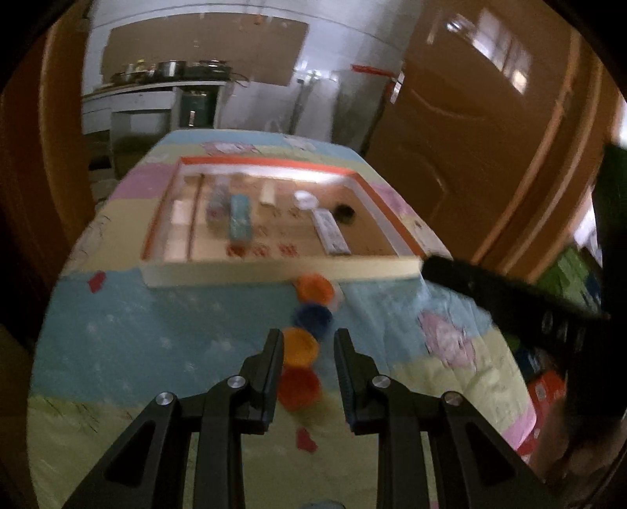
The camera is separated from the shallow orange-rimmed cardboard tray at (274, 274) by 20.7 cm.
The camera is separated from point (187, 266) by 17.0 cm.
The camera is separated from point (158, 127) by 132.2 cm.
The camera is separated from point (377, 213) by 34.9 cm.
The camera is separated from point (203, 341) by 16.2 cm.
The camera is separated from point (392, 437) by 5.2 cm.
